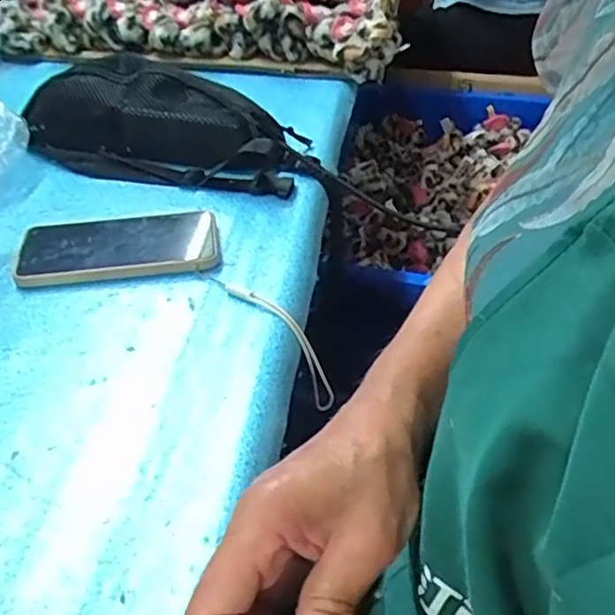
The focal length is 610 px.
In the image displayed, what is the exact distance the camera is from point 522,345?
20.3 centimetres

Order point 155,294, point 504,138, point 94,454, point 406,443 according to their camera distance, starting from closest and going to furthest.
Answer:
point 406,443, point 94,454, point 155,294, point 504,138

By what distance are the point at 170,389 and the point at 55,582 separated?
0.135 metres

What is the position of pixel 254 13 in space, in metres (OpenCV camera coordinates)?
(-0.073, -0.401, 0.828)

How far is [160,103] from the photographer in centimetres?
60.1

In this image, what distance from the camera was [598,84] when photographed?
0.218m

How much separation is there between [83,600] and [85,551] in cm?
2.6

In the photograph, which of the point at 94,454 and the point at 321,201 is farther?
the point at 321,201

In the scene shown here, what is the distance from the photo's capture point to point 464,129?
3.943 feet

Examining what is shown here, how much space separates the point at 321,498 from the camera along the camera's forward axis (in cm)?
24.0

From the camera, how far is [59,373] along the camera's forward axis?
16.45 inches

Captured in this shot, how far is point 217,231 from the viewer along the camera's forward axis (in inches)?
21.49

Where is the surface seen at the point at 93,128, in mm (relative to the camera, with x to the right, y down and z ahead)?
(-214, -179, 608)

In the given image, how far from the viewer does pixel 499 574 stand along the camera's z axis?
0.683 feet

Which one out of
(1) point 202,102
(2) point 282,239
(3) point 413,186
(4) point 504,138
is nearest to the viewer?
(2) point 282,239

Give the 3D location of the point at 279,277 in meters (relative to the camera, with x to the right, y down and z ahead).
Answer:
(-0.023, -0.024, 0.500)

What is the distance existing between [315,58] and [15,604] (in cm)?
73.5

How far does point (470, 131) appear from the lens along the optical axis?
117.8 cm

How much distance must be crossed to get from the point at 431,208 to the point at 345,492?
842 millimetres

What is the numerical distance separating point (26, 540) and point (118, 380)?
11.5 cm

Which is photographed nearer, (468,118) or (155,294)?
(155,294)

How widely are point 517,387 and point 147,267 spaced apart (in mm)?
363

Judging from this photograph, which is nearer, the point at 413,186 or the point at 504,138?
the point at 413,186
